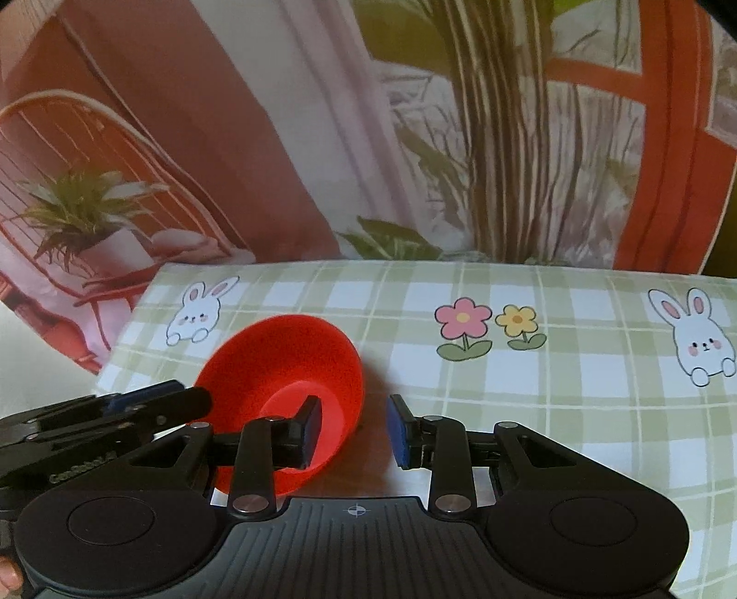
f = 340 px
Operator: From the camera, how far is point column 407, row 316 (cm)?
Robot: 26.5 cm
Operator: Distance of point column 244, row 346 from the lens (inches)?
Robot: 8.6 in
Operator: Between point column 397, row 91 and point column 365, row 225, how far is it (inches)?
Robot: 5.9 in
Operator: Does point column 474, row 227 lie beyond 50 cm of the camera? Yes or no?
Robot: No
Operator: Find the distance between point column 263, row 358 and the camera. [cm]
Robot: 22.4 cm
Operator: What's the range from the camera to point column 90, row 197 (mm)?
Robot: 312 mm
